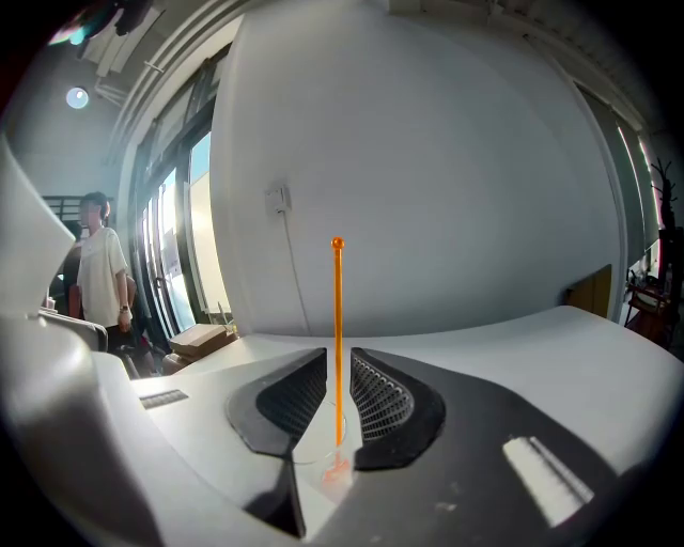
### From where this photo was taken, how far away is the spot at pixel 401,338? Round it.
0.42 m.

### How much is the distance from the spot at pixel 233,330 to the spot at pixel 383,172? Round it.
About 0.91 m apart.

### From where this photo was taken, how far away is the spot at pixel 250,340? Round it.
0.58 m, roughly.

